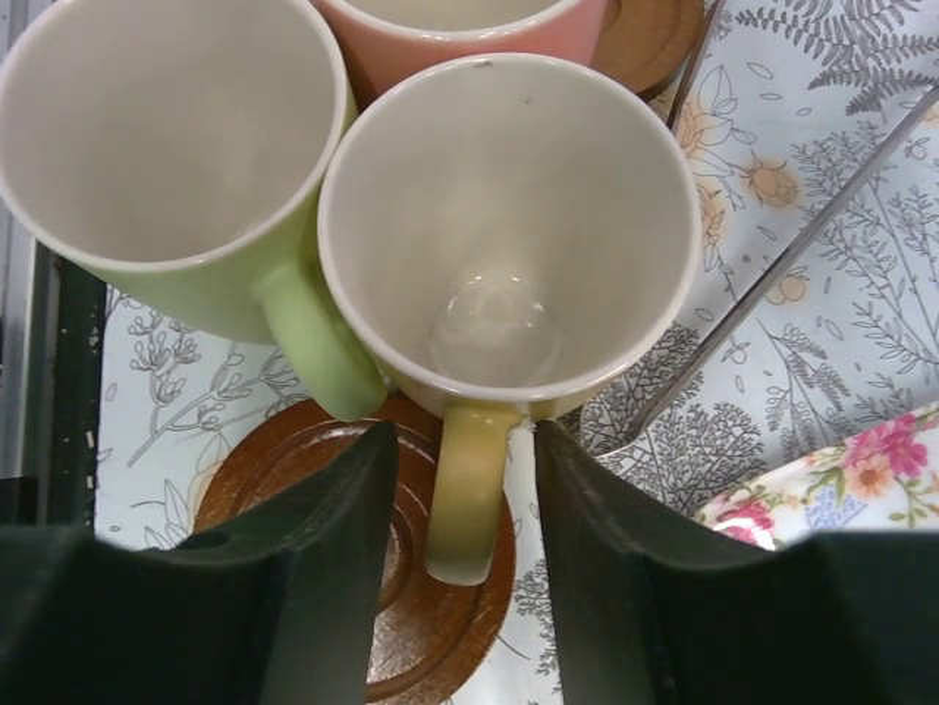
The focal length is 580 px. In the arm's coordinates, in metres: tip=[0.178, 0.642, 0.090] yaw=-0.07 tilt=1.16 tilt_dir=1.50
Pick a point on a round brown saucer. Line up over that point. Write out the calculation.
Round brown saucer: pixel (435, 627)
Going straight down, the gripper lands at: (464, 433)
Offset right in the image ≈ -0.009 m
Offset up in the image ≈ -0.055 m
Image right, in the arm's axes = (cos(yaw), sin(yaw)) = (cos(-0.07), sin(-0.07)) = (0.998, -0.070)
Image up, in the arm's axes = (-sin(yaw), cos(yaw)) = (0.070, 0.998)
Move = offset right * image right + offset up * image up = -0.009 * (0.998, -0.070) + (-0.055) * (0.070, 0.998) = (-0.013, -0.054) m
Goal = tip + move = (0.178, 0.642) + (-0.013, -0.054) = (0.165, 0.588) m
Length of the move = sqrt((-0.013)^2 + (-0.054)^2) = 0.056 m
Lined up already (within 0.02 m)? 0.056 >= 0.02, so no
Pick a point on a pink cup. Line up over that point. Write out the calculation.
Pink cup: pixel (389, 37)
Going straight down, the gripper lands at: (464, 433)
Offset right in the image ≈ -0.018 m
Offset up in the image ≈ 0.086 m
Image right, in the arm's axes = (cos(yaw), sin(yaw)) = (cos(-0.07), sin(-0.07)) = (0.998, -0.070)
Image up, in the arm's axes = (-sin(yaw), cos(yaw)) = (0.070, 0.998)
Move = offset right * image right + offset up * image up = -0.018 * (0.998, -0.070) + 0.086 * (0.070, 0.998) = (-0.012, 0.087) m
Goal = tip + move = (0.178, 0.642) + (-0.012, 0.087) = (0.166, 0.729) m
Length of the move = sqrt((-0.012)^2 + 0.087^2) = 0.088 m
Lined up already (within 0.02 m)? 0.088 >= 0.02, so no
